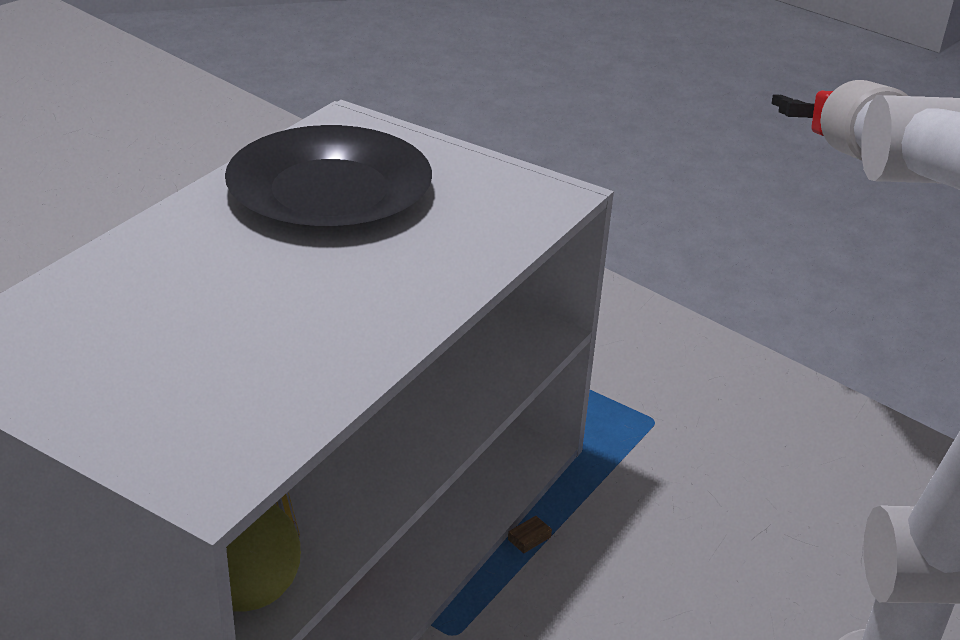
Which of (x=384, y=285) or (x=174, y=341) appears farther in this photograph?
(x=384, y=285)

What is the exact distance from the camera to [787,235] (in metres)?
2.710

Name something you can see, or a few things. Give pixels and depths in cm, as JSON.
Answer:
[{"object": "block", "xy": [529, 534], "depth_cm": 109.2}]

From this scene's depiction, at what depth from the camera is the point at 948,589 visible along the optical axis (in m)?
0.858

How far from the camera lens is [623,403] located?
126.3 centimetres

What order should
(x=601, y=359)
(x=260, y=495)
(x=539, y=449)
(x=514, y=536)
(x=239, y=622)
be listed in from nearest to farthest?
(x=260, y=495), (x=239, y=622), (x=514, y=536), (x=539, y=449), (x=601, y=359)

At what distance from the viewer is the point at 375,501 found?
92.3cm

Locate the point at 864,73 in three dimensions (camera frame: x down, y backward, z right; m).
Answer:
(-0.671, -3.418, 1.046)

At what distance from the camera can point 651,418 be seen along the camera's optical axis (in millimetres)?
1245

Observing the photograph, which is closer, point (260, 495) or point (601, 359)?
point (260, 495)

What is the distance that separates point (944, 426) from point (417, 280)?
1568 mm

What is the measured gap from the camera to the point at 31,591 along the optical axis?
0.854 meters

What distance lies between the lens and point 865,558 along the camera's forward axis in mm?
914

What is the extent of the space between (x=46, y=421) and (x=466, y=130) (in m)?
2.340

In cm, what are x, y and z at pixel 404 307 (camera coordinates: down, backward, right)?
(-0.9, -88.7, -5.3)

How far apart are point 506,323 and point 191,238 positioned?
0.299m

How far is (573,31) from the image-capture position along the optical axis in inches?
140.33

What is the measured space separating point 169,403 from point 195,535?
12.0cm
